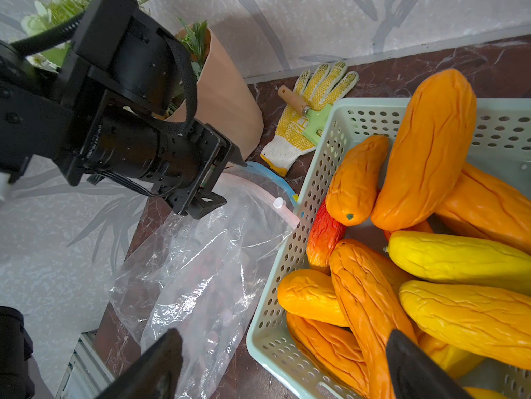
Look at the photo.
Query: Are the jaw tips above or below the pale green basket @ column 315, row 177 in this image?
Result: Below
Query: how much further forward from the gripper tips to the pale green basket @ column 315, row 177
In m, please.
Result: 0.247 meters
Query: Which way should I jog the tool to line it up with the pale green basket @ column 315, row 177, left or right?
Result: Right
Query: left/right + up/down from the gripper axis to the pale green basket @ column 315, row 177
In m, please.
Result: 0.046 meters right / 0.024 meters down
